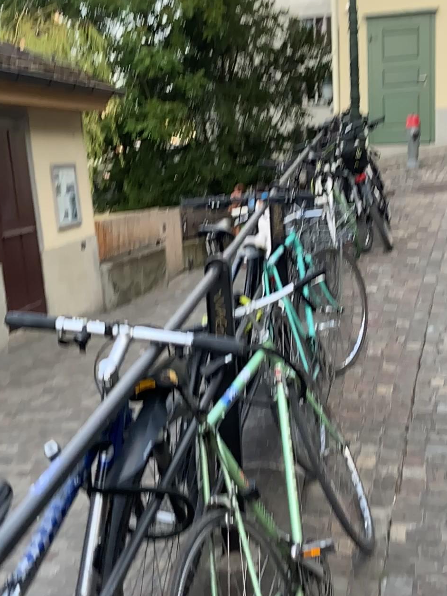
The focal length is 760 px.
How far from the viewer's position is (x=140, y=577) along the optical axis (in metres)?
2.14

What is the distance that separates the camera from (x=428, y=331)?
14.4 ft

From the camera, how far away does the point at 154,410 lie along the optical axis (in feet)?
5.96

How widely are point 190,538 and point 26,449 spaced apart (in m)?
2.99

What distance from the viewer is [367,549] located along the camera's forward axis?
2.47 meters

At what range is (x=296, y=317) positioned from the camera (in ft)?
10.9

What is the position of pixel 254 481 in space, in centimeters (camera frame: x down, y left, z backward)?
(69, -12, -285)

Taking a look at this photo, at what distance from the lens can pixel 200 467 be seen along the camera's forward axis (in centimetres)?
213

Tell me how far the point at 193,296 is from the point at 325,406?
1753mm

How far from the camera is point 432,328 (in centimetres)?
445

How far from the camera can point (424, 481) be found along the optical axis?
2.87 metres

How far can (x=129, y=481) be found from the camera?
1699mm

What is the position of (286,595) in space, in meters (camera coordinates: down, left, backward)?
(0.83, -0.18, -2.12)

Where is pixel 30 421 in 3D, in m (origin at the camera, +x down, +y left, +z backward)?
(0.80, 1.26, -5.01)
